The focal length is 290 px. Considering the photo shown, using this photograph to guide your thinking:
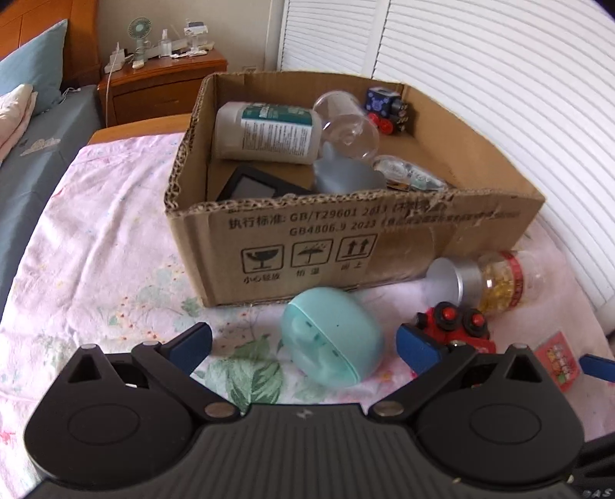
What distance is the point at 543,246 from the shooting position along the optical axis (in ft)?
0.79

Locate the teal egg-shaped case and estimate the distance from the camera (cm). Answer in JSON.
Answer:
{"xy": [333, 338], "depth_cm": 13.2}

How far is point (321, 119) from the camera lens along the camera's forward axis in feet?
0.70

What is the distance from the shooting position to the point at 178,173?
0.12 m

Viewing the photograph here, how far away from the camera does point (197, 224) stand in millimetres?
110

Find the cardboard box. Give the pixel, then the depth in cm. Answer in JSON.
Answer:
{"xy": [384, 238], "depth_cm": 14.7}

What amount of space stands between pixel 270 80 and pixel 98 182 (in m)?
0.22

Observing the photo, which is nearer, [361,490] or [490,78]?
[361,490]

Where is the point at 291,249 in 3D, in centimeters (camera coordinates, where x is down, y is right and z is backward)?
(-0.4, -0.6, -13.6)

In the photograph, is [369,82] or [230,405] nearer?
[230,405]

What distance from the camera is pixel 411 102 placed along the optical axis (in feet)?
1.02

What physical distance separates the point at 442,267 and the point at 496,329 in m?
0.07

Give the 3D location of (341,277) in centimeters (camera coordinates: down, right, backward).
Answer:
(1.2, 2.2, -16.7)

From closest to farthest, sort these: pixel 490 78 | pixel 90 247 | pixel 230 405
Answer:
pixel 230 405
pixel 90 247
pixel 490 78

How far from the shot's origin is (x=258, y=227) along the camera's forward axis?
0.12m

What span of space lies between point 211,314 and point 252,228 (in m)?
0.07

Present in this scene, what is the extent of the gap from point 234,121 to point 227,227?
0.12 metres

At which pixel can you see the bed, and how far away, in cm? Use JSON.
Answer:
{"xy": [96, 250], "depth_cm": 18.0}

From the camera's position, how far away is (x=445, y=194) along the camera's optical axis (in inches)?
5.24

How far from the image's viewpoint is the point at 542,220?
366 mm
